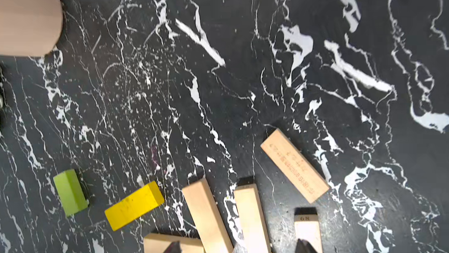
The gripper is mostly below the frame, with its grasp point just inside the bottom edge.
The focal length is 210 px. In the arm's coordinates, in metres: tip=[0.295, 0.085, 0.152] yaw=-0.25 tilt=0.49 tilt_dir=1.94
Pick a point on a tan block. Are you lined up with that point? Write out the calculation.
Tan block: at (279, 148)
Where the gripper would land: (279, 173)
Offset right in the picture ≈ 0.001 m
Offset up in the picture ≈ 0.028 m
Picture right, in the arm's axes = (cos(yaw), sin(yaw)) = (cos(-0.25), sin(-0.25)) = (0.969, -0.247)
Picture up, in the arm's axes = (-sin(yaw), cos(yaw)) = (0.247, 0.969)
Move = offset right × picture right + offset up × picture up = 0.001 × (0.969, -0.247) + 0.028 × (0.247, 0.969) = (0.008, 0.027) m
Goal = tip + move = (0.295, 0.085) + (0.008, 0.027) = (0.303, 0.112) m
Distance to move = √(0.008² + 0.027²) = 0.028 m
Lined up (within 0.02 m)? 0.028 ≥ 0.02, so no
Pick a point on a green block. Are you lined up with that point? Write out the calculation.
Green block: at (70, 192)
Where the gripper would land: (279, 173)
Offset right in the picture ≈ -0.308 m
Offset up in the picture ≈ -0.049 m
Picture right, in the arm's axes = (cos(yaw), sin(yaw)) = (cos(-0.25), sin(-0.25)) = (0.969, -0.247)
Picture up, in the arm's axes = (-sin(yaw), cos(yaw)) = (0.247, 0.969)
Move = offset right × picture right + offset up × picture up = -0.308 × (0.969, -0.247) + (-0.049) × (0.247, 0.969) = (-0.311, 0.029) m
Goal = tip + move = (0.295, 0.085) + (-0.311, 0.029) = (-0.016, 0.114) m
Distance to move = √((-0.311)² + 0.029²) = 0.312 m
Lined up (within 0.02 m)? 0.312 ≥ 0.02, so no
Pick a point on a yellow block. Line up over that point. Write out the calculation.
Yellow block: at (146, 198)
Where the gripper would land: (279, 173)
Offset right in the picture ≈ -0.169 m
Offset up in the picture ≈ -0.041 m
Picture right, in the arm's axes = (cos(yaw), sin(yaw)) = (cos(-0.25), sin(-0.25)) = (0.969, -0.247)
Picture up, in the arm's axes = (-sin(yaw), cos(yaw)) = (0.247, 0.969)
Move = offset right × picture right + offset up × picture up = -0.169 × (0.969, -0.247) + (-0.041) × (0.247, 0.969) = (-0.174, 0.002) m
Goal = tip + move = (0.295, 0.085) + (-0.174, 0.002) = (0.121, 0.087) m
Distance to move = √((-0.174)² + 0.002²) = 0.174 m
Lined up to begin with (within 0.02 m)? 0.174 ≥ 0.02, so no
